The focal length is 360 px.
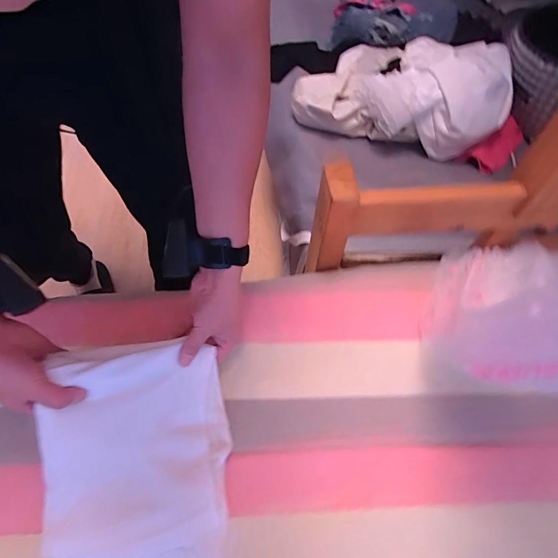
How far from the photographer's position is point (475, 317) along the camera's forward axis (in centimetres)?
53.8

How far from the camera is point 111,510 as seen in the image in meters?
0.400

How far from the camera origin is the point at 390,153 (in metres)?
0.863

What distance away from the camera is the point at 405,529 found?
18.14 inches

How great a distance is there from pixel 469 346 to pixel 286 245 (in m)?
0.566

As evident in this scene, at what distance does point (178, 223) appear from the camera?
436 mm

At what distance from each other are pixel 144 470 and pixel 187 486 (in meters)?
0.053

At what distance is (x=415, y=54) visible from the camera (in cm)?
85.6

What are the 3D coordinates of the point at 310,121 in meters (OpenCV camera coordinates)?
(0.074, -0.374, 0.860)

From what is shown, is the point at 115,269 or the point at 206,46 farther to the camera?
the point at 115,269

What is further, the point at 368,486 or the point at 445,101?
the point at 445,101

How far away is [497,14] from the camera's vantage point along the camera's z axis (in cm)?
111.0

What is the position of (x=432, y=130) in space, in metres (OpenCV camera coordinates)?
(0.338, -0.326, 0.798)

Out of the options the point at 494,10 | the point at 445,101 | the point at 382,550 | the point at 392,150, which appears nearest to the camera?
the point at 382,550

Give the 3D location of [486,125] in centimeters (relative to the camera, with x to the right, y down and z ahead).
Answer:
(43.5, -32.2, 76.0)

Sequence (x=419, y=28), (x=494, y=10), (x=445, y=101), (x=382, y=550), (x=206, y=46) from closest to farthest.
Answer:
1. (x=206, y=46)
2. (x=382, y=550)
3. (x=445, y=101)
4. (x=419, y=28)
5. (x=494, y=10)

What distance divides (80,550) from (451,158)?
957 mm

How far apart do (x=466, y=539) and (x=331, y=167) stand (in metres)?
0.517

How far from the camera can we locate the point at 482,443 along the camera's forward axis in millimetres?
491

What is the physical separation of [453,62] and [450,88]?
72 millimetres

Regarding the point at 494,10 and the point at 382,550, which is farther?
the point at 494,10

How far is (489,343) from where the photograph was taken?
0.511 m

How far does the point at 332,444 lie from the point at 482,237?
0.429 meters
